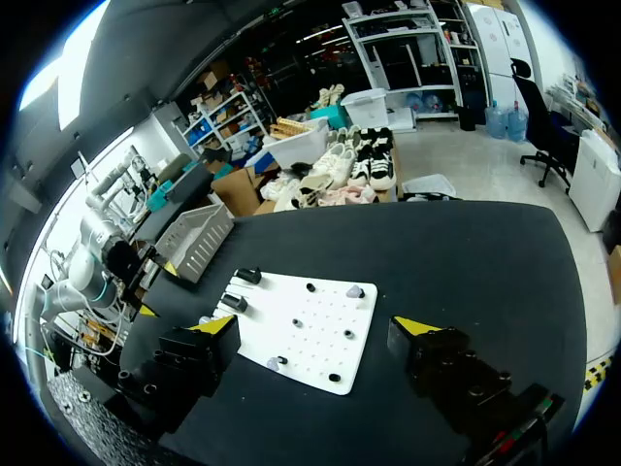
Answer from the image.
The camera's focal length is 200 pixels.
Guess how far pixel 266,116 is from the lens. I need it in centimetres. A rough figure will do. About 304 cm.
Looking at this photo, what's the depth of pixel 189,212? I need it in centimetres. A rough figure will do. About 66 cm.
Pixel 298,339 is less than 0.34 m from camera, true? Yes.
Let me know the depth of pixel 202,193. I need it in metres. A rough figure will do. About 1.38 m.
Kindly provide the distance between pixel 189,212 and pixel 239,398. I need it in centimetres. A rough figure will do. About 66 cm.
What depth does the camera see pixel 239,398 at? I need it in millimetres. About 236 mm.
